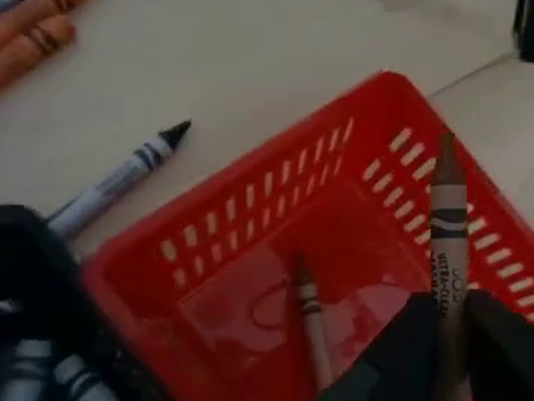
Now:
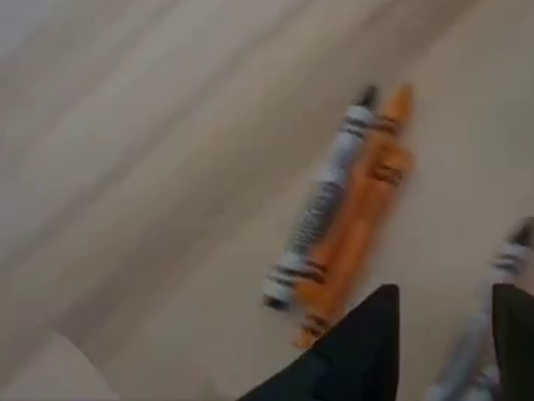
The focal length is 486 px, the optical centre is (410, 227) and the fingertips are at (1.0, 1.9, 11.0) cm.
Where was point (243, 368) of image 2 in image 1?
out of view
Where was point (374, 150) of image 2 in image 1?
[33, 12]
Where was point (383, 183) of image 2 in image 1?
[29, 41]
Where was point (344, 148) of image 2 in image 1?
out of view
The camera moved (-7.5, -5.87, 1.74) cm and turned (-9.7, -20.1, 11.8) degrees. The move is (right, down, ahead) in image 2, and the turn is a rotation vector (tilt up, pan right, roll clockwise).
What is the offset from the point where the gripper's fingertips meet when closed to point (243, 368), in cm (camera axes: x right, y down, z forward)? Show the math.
Match in image 1: out of view, so can't triangulate
Depth ≈ 17.5 cm
Right of the camera = (x - centre x) * depth / focal length = (243 - 410) * 17.5 / 486 = -6.0 cm
Down from the camera = (y - centre y) * depth / focal length = (368 - 227) * 17.5 / 486 = 5.1 cm
Offset = (right, down, depth) - fingertips = (-6.0, 5.1, 17.5) - (1.0, 1.9, 11.0) = (-7.0, 3.2, 6.5) cm
Would the fingertips close on that exact spot? no
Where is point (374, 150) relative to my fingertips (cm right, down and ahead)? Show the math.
Match in image 1: (33, 12)
Lens distortion: small
Without the rotation = (33, 12) rotated by (9.7, 20.1, -11.8) degrees = (202, 17)
Parallax in x = 202 - 374 = -172 px
Pixels from centre = 202 - 410 = -208 px
Depth = (focal length * move right - pixels from centre * move ahead) / parallax = (486 * (-7.5) - (-208) * 1.74) / (-172) = (-3645 - (-361.92)) / (-172) = -3283.08 / (-172) = 19.1 cm
Right of the camera = (x - centre x) * depth / focal length = (374 - 410) * 19.1 / 486 = -1.4 cm
Down from the camera = (y - centre y) * depth / focal length = (150 - 227) * 19.1 / 486 = -3.0 cm
Offset = (right, down, depth) - fingertips = (-1.4, -3.0, 19.1) - (1.0, 1.9, 11.0) = (-2.4, -4.9, 8.1) cm
Would the fingertips close on that exact spot? no
